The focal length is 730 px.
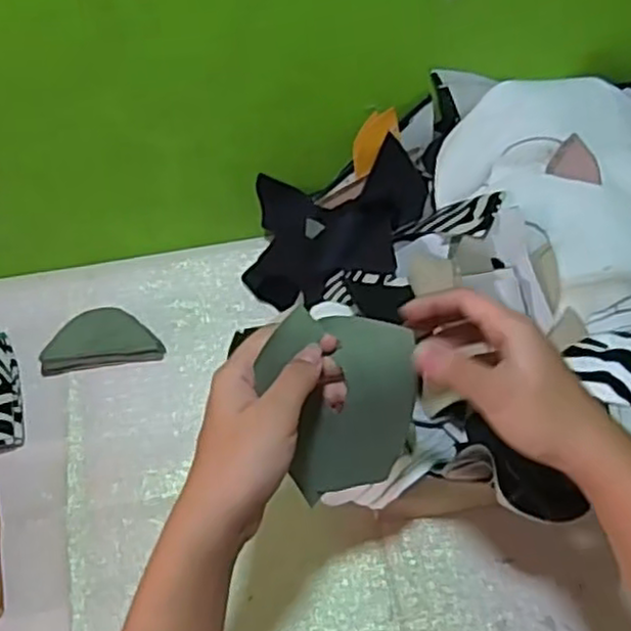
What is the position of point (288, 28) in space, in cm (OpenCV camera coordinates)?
(-2.2, -23.3, 58.4)

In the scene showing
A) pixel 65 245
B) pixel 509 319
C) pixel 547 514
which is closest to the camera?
pixel 509 319

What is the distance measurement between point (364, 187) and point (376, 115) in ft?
0.231

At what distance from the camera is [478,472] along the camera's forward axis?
0.504 metres

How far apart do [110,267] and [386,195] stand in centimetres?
30.8

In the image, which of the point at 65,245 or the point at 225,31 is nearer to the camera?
the point at 225,31

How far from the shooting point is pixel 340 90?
2.112 feet

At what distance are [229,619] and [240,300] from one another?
30.3cm

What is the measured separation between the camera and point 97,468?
2.122ft

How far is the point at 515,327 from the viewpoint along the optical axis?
39.6cm

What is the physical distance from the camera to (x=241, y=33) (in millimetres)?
580

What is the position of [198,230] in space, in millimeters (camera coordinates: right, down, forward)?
(-127, -92, 773)

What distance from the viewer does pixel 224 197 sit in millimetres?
738

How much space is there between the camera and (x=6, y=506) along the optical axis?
0.626 metres

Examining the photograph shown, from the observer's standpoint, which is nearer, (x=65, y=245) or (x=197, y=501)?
(x=197, y=501)

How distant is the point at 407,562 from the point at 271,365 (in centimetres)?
29.3

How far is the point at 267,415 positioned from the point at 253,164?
1.300 feet

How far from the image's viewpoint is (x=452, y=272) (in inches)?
22.94

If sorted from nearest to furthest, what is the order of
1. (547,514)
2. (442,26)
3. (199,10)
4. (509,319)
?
(509,319)
(547,514)
(199,10)
(442,26)

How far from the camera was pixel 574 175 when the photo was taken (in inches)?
24.58

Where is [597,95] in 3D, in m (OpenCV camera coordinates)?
(0.249, -0.196, 0.660)

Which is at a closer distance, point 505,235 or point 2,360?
point 505,235

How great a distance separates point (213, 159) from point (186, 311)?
15.8cm
